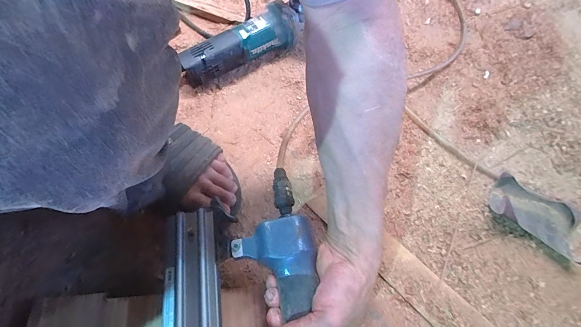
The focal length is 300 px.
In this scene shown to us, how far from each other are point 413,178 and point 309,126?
7.25 inches

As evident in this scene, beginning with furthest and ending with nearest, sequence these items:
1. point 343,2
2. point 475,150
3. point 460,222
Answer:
point 475,150
point 460,222
point 343,2

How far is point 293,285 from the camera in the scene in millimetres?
297

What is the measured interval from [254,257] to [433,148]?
1.089 feet

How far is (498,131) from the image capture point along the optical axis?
0.48 meters

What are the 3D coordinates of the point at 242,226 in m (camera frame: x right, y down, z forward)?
(-0.068, 0.089, 0.423)

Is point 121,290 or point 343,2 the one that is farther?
point 121,290

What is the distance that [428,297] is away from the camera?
1.195 feet

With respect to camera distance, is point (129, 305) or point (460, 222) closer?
point (129, 305)

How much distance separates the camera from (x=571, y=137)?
1.505 ft

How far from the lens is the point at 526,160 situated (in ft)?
1.50

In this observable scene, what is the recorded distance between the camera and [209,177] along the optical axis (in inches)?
16.48

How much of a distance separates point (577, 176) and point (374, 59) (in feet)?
1.34

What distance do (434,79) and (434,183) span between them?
0.22m

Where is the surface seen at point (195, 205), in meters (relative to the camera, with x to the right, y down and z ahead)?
(-0.128, 0.056, 0.402)

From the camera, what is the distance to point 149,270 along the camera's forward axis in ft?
1.27

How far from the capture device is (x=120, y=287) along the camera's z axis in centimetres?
38.1

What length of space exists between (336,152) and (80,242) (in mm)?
370

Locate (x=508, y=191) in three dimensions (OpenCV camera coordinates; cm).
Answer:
(30.6, 3.9, 42.0)

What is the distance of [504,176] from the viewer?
16.82 inches

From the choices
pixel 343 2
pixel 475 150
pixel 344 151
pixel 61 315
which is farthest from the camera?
pixel 475 150

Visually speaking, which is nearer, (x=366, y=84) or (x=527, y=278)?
(x=366, y=84)

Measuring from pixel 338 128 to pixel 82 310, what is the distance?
0.37 metres
